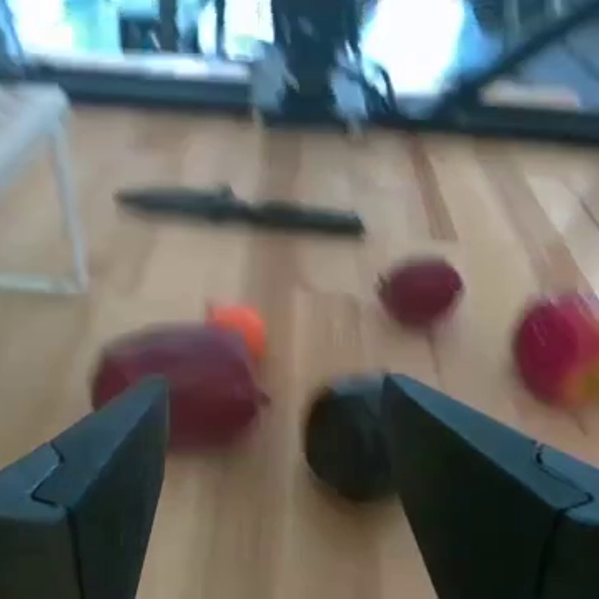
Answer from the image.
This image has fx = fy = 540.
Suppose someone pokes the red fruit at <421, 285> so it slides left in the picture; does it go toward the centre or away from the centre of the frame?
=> toward the centre
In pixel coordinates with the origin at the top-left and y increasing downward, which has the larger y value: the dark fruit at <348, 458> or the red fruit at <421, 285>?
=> the dark fruit
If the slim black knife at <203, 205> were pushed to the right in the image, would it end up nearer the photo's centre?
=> yes
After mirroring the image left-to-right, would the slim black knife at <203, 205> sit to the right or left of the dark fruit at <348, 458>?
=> right
